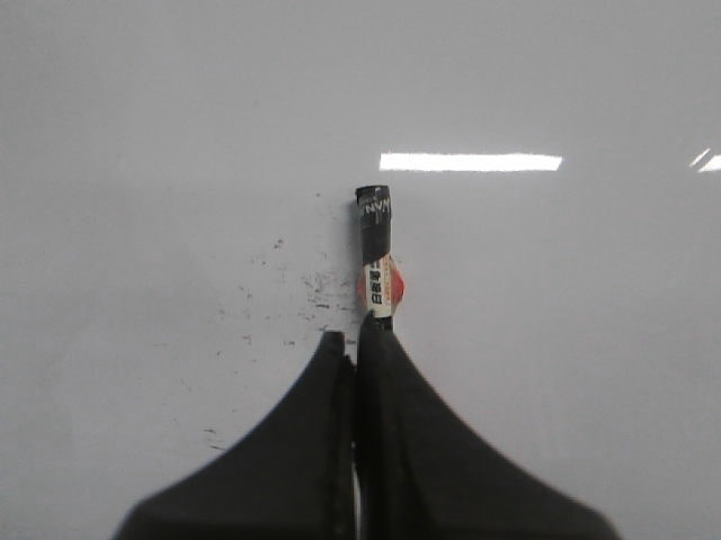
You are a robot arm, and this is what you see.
How far does the camera sit from point 445,108? Answer in centimetres.
roughly 34.9 cm
how far between point 160,291 and point 26,92
Answer in centimetres.
roughly 14.8 cm
Camera-to-point 100,388 range? Answer in centimetres.
roughly 36.4 cm
Please report the distance between the lens and point 160,291. Answer in centimetres.
roughly 35.9 cm
I'd like to know the distance between point 429,240 and point 43,59. Answer in centimetres.
roughly 26.6 cm
Tell me how far into the scene point 694,450 sits, measured from the camera. Answer in centimetres.
roughly 38.1 cm
